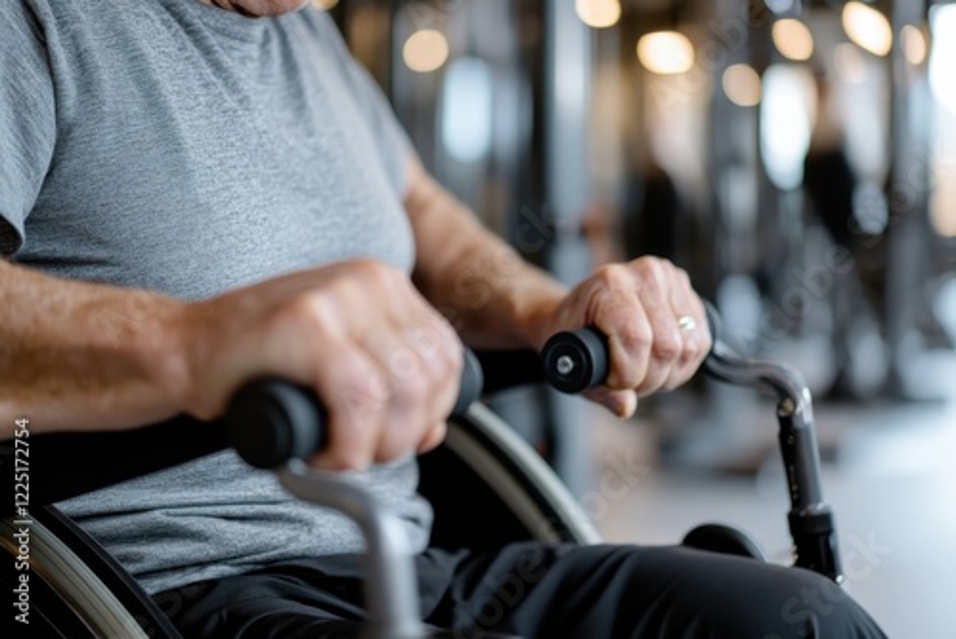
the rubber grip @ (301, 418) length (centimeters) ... 12.0
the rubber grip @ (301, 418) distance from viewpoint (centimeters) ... 84.5
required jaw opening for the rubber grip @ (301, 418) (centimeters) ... 3.3
